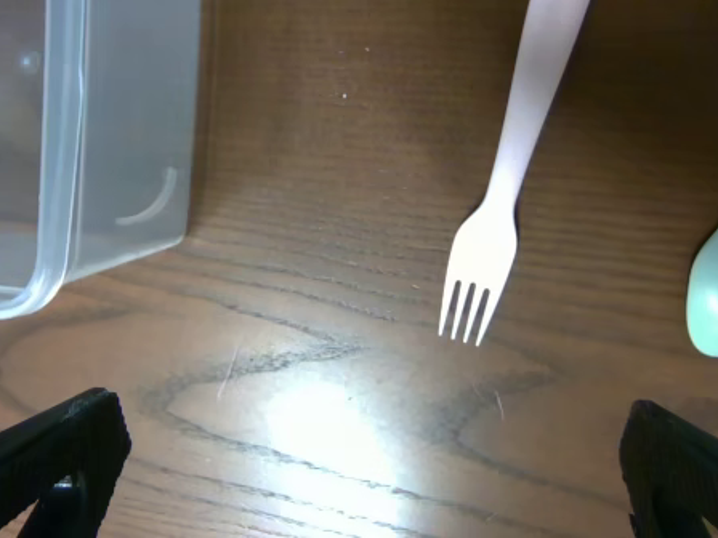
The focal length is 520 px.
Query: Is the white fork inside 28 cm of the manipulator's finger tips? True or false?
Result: True.
